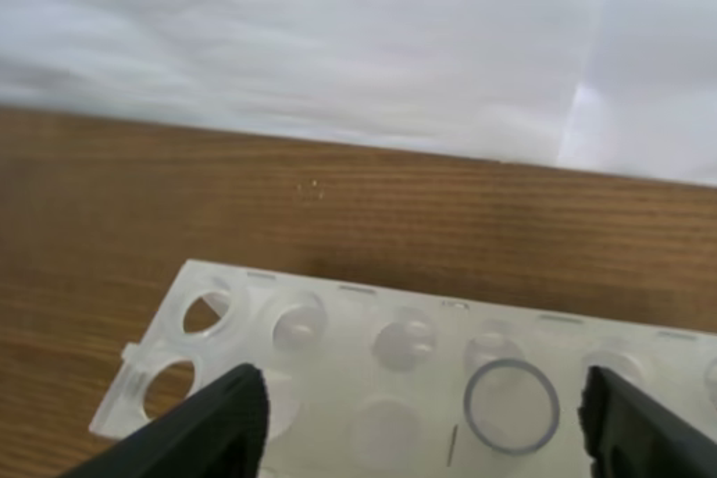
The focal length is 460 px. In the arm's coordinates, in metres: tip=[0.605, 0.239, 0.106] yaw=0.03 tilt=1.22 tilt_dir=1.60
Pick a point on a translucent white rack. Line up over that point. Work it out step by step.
Translucent white rack: pixel (396, 375)
Spot straight below the gripper: (434, 424)
Error right in the picture ≈ -0.011 m
Error up in the picture ≈ 0.012 m
Picture right, in the arm's axes = (cos(yaw), sin(yaw)) = (cos(0.03), sin(0.03)) = (1.000, 0.030)
Picture up, in the arm's axes = (-sin(yaw), cos(yaw)) = (-0.030, 1.000)
Move = error right × picture right + error up × picture up = -0.011 × (1.000, 0.030) + 0.012 × (-0.030, 1.000) = (-0.011, 0.012) m
Goal = tip + move = (0.605, 0.239) + (-0.011, 0.012) = (0.594, 0.251) m
Length of the move = √((-0.011)² + 0.012²) = 0.016 m
Lined up to begin with (within 0.02 m)? 0.016 < 0.02, so yes
